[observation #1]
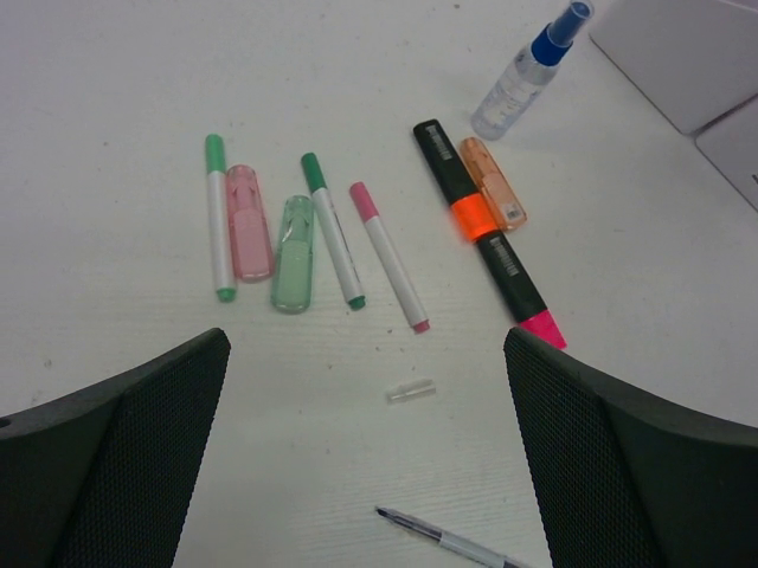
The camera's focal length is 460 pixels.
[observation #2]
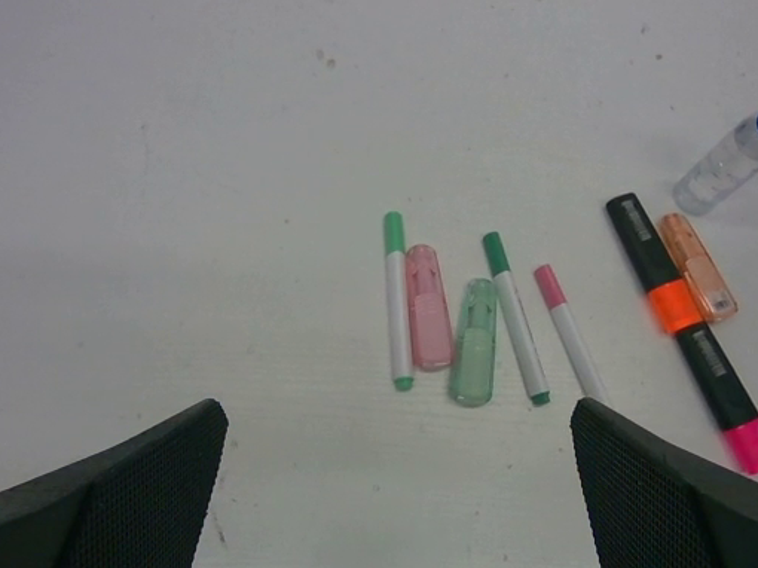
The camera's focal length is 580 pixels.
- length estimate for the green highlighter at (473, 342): 9 centimetres.
